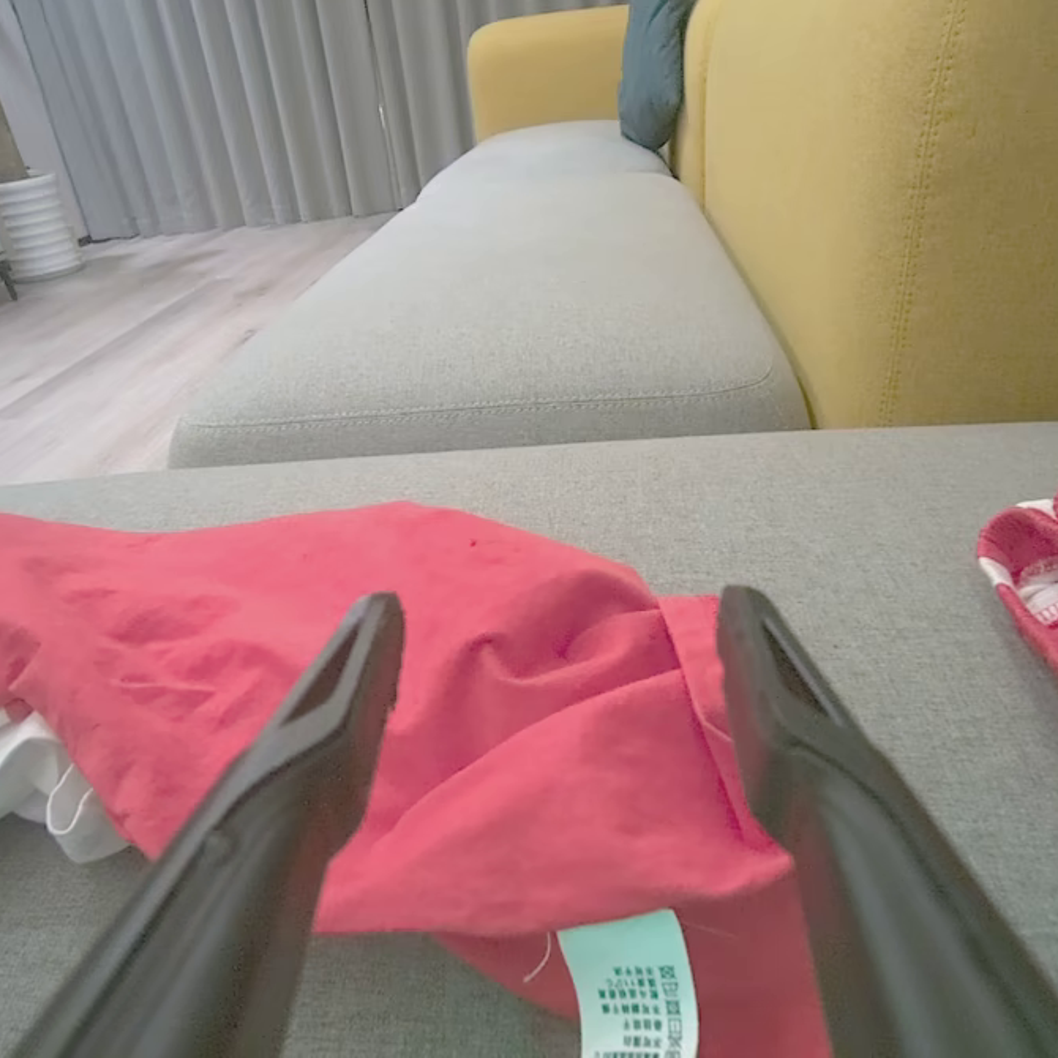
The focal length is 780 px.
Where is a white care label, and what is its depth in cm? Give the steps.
Position in the image: (629, 952)
Edges: (580, 1003), (690, 981)
Size in the image = √((690 − 580)² + (1003 − 981)²) = 112 px
True size ≈ 2.4 cm
Depth = focal length × true size ÷ size in the image = 780 × 2.4 ÷ 112 = 16.7 cm
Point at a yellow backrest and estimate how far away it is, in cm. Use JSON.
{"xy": [1035, 123], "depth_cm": 44.5}
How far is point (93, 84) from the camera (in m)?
3.411
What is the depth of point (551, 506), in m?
0.381
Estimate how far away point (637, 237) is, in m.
0.963
